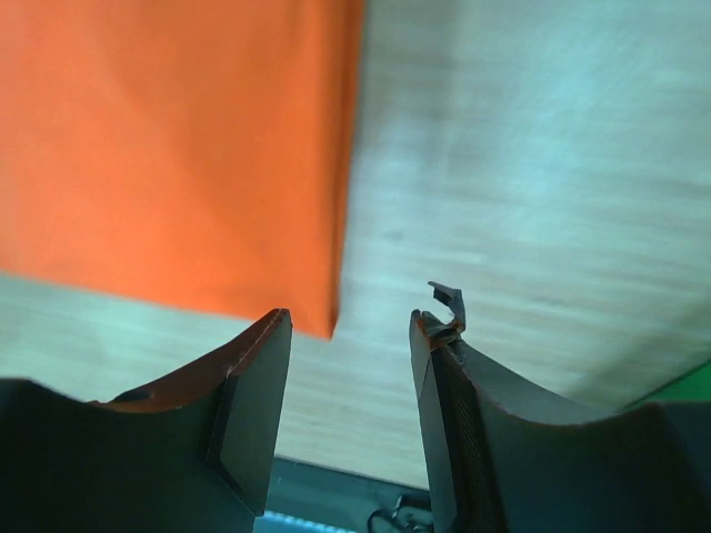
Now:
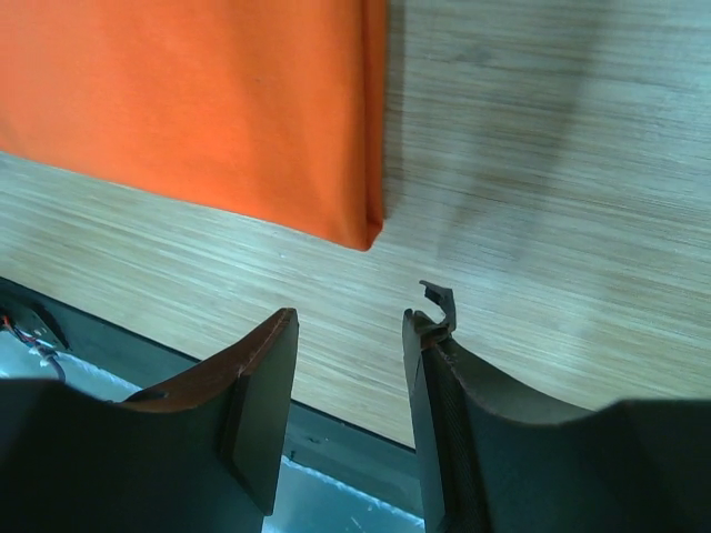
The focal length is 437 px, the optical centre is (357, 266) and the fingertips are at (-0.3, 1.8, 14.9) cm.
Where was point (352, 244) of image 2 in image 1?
[318, 332]
